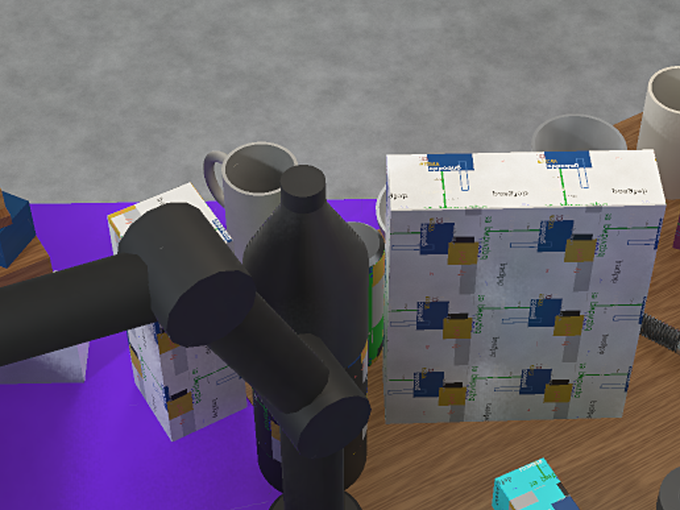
[INFO] the surface at column 46, row 63 depth from viewpoint: 2.87 meters
[INFO] the surface at column 548, row 469 depth from viewpoint: 1.21 meters
[INFO] the surface at column 248, row 442 depth from viewpoint: 1.28 meters
[INFO] the surface at column 41, row 506 depth from viewpoint: 1.24 meters
[INFO] the surface at column 377, row 352 depth from viewpoint: 1.32 meters
[INFO] the surface at column 564, row 299 depth from viewpoint: 1.18 meters
[INFO] true distance the surface at column 41, row 506 to the surface at column 377, row 352: 0.30 meters
